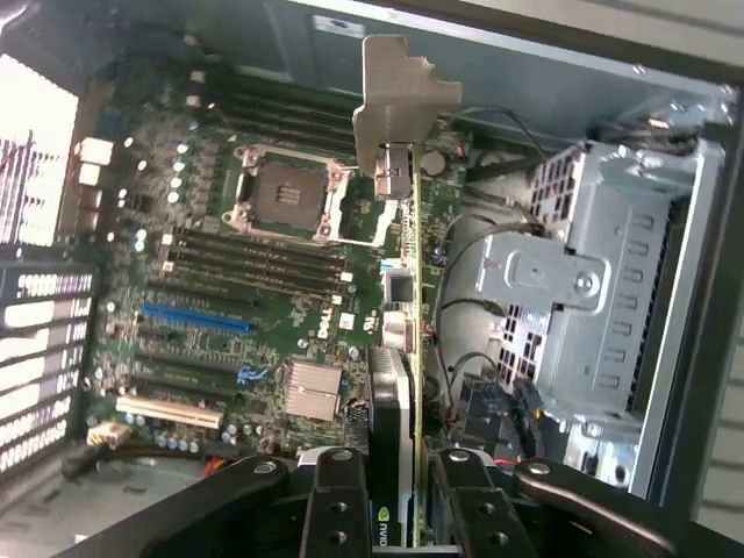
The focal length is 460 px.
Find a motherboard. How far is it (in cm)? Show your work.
Location: (257, 264)
Endpoints: (231, 447), (290, 88)
Span in pixels = √((290 - 231)² + (447 - 88)²) = 364 px
Actual span ≈ 30.7 cm
Distance from the camera = focal length × actual span / span in pixels = 460 × 30.7 / 364 = 38.8 cm
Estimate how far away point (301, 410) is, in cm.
38.9
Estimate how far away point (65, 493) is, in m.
0.313
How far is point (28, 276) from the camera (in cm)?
29.7
